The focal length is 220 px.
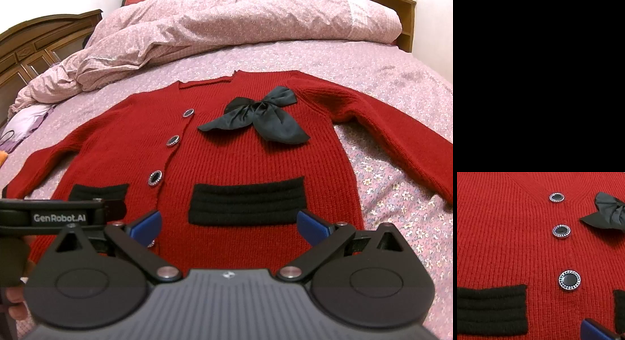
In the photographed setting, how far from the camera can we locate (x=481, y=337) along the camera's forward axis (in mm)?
174

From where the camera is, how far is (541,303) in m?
0.201

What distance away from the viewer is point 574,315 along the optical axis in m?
0.200

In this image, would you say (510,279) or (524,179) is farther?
(524,179)

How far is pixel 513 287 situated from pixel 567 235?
93mm

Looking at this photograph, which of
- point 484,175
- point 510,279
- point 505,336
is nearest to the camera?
point 505,336

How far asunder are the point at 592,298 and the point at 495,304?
94 millimetres

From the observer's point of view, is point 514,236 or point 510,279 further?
point 514,236

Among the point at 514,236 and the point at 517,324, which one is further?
the point at 514,236

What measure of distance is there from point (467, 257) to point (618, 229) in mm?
203

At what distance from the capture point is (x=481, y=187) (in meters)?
0.309

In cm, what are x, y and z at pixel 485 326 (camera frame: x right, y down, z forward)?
(-4.6, 6.0, 17.7)

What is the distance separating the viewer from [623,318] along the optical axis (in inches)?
8.14

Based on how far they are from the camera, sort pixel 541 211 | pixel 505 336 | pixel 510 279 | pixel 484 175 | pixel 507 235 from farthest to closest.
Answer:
pixel 484 175 → pixel 541 211 → pixel 507 235 → pixel 510 279 → pixel 505 336

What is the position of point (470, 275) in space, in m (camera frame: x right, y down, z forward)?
(-0.066, 0.018, 0.203)

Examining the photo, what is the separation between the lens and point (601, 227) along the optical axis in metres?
0.276

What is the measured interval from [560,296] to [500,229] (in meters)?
0.105

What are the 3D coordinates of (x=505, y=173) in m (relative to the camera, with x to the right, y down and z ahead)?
(-0.056, -0.138, 0.349)

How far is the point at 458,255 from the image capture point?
216mm

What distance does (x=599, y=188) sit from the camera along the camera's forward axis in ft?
1.194

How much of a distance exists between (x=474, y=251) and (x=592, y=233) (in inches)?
5.76

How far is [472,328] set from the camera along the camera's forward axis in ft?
0.571

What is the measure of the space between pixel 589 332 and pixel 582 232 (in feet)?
0.554
